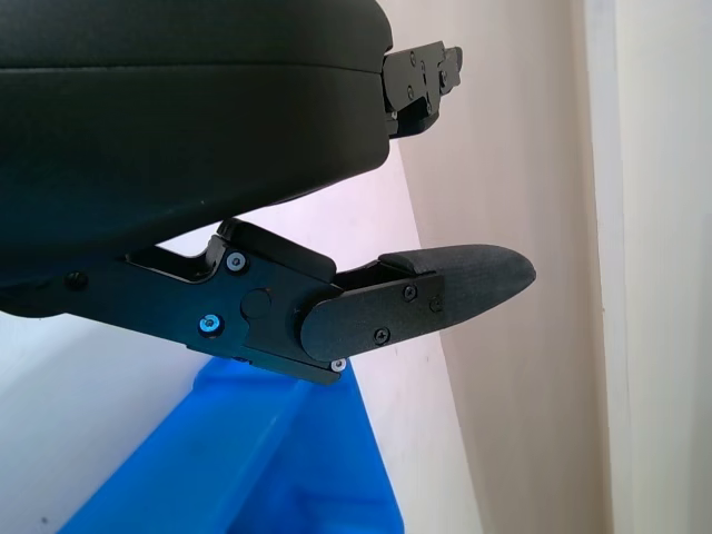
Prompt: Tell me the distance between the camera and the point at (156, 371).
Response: 20.7 cm

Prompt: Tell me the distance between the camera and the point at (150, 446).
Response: 19.0 cm

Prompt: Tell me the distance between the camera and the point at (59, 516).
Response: 16.5 cm

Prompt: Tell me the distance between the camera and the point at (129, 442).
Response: 19.3 cm

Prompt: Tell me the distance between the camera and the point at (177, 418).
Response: 20.4 cm

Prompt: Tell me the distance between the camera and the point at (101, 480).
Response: 17.9 cm

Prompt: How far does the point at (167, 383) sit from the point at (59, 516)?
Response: 6.4 cm

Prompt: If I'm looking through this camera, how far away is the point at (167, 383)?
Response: 21.2 cm

